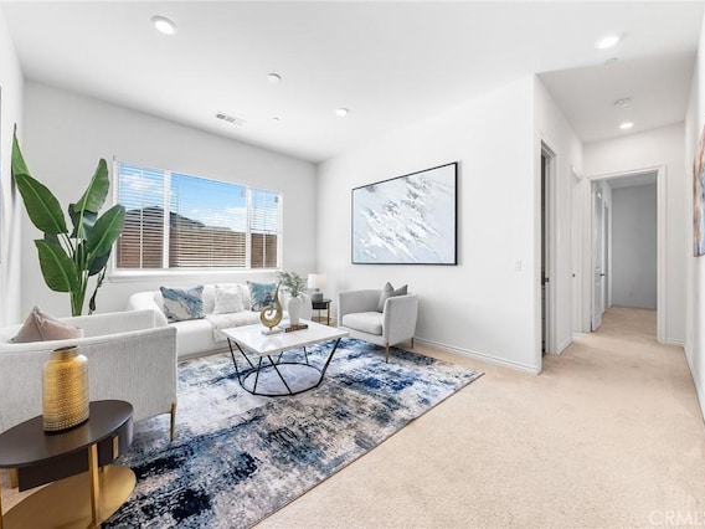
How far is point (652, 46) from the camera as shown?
258cm

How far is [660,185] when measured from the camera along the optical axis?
13.7ft

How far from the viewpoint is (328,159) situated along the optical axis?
5.50 metres

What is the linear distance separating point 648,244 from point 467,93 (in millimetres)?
6636

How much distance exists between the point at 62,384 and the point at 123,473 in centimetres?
69

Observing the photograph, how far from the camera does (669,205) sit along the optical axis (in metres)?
4.12

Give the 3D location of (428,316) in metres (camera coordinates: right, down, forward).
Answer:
(0.97, 0.66, 3.93)

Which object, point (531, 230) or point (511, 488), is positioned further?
point (531, 230)

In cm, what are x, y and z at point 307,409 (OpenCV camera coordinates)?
(-34, 108, 228)

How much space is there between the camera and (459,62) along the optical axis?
2.81 metres

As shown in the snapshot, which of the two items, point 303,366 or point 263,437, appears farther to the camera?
point 303,366

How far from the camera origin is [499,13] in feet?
7.25

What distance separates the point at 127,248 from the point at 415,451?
152 inches

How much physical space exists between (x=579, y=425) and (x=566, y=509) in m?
0.91

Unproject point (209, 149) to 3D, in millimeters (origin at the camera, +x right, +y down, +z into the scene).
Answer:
(-2047, -1633, 4308)

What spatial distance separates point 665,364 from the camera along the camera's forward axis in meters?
3.32

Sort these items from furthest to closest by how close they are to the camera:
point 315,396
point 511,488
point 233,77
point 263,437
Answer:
point 233,77 > point 315,396 > point 263,437 > point 511,488

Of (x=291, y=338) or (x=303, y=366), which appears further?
(x=303, y=366)

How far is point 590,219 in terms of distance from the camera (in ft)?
15.5

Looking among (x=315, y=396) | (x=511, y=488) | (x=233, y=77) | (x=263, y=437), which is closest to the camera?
(x=511, y=488)

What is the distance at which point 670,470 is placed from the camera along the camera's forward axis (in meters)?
1.68

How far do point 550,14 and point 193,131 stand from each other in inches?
161

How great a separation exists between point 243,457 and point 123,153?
12.2 ft
